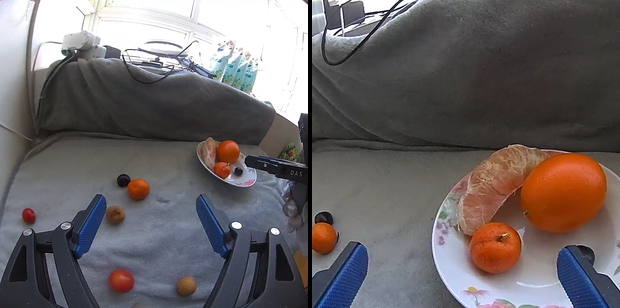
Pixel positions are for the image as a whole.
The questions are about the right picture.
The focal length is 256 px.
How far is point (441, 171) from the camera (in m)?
0.314
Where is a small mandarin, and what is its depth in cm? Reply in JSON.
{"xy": [496, 247], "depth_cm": 18.3}
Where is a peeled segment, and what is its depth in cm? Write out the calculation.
Position in the image: (492, 180)
Edge pixels: (480, 162), (512, 194)
Size in pixels = √((512 - 480)² + (194 - 162)²) = 45 px
True size ≈ 3.9 cm
Distance from the camera = focal length × true size / size in pixels = 256 × 3.9 / 45 = 22.2 cm
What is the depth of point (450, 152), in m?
0.336
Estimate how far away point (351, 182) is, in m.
0.342
